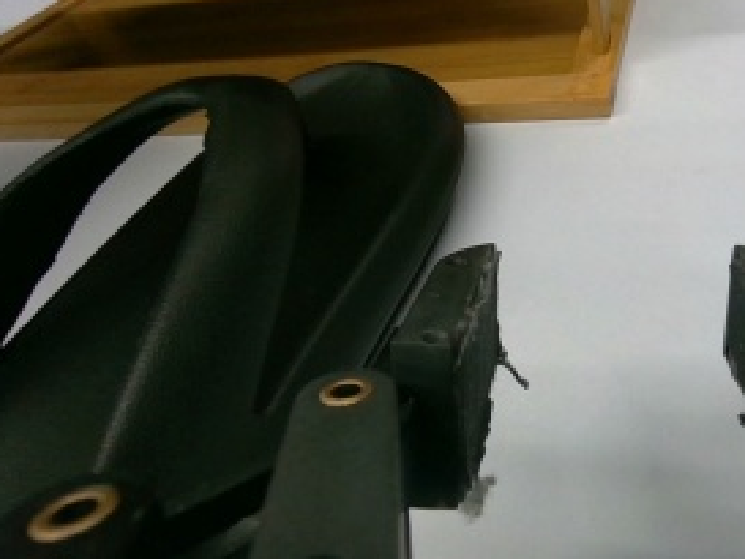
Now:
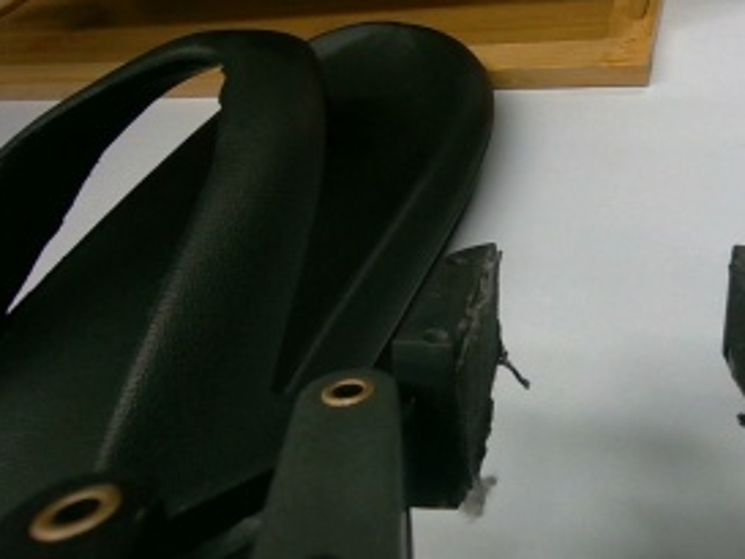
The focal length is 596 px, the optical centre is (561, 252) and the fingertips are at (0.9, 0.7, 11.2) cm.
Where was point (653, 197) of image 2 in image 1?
[615, 222]
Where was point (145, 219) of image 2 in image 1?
[134, 256]
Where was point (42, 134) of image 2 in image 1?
[37, 179]
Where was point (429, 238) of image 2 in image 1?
[403, 267]
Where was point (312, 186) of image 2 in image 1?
[290, 221]
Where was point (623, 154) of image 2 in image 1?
[587, 182]
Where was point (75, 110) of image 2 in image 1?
[67, 155]
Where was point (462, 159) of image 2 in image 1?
[434, 191]
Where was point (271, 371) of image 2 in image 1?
[253, 392]
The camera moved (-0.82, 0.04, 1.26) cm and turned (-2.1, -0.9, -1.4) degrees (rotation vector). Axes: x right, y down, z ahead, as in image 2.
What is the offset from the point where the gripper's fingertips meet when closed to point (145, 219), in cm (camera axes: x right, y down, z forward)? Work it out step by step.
Same point in image 1: (134, 256)
Lens distortion: small
Without the rotation = (134, 256) rotated by (2.1, 0.9, 1.4) degrees = (148, 224)
Parallax in y = 224 - 219 = 5 px, too small to triangulate
Depth ≈ 18.5 cm
Right of the camera = (x - centre x) · depth / focal length = (145 - 561) · 18.5 / 596 = -12.9 cm
Down from the camera = (y - centre y) · depth / focal length = (219 - 252) · 18.5 / 596 = -1.0 cm
Offset = (right, down, depth) - fingertips = (-12.9, -1.0, 18.5) - (0.9, 0.7, 11.2) = (-13.8, -1.7, 7.3) cm
Between the fingers? no
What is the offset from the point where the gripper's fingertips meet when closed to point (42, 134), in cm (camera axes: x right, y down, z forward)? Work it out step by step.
Same point in image 1: (37, 179)
Lens distortion: small, but the shift is too small to rely on once the turn is undone
Depth ≈ 15.8 cm
Right of the camera ≈ -13.9 cm
Down from the camera ≈ -3.2 cm
Offset = (right, down, depth) - fingertips = (-13.9, -3.2, 15.8) - (0.9, 0.7, 11.2) = (-14.8, -3.9, 4.6) cm
Between the fingers? no
